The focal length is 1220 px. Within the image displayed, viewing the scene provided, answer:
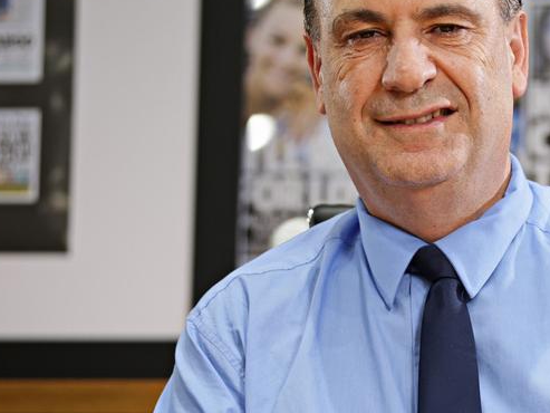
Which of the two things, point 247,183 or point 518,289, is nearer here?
point 518,289

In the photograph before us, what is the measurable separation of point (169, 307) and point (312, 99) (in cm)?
56

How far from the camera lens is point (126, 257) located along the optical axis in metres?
2.77

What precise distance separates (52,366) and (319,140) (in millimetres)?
772

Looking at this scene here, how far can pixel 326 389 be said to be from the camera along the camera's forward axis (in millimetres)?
1370

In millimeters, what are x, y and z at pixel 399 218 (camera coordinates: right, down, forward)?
(148, 14, 1446)

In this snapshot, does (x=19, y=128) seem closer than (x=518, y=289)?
No

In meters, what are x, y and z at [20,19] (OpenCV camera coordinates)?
(-0.56, -0.41, 2.86)

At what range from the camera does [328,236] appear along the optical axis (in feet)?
5.00

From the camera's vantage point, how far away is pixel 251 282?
1.50 m

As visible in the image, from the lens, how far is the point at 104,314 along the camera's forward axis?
9.08 feet

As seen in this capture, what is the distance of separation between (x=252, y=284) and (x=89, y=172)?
137cm

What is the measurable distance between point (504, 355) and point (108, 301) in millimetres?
1555

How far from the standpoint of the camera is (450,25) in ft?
4.54

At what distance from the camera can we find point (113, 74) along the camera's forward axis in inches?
111

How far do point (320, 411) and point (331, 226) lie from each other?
0.28m

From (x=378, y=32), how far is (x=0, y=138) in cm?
161

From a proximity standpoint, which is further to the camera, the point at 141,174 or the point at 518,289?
the point at 141,174

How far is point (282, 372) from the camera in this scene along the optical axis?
140 cm

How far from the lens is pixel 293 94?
2.78 metres

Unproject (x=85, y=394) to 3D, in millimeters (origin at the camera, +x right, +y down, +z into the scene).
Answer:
(-348, 349, 2323)
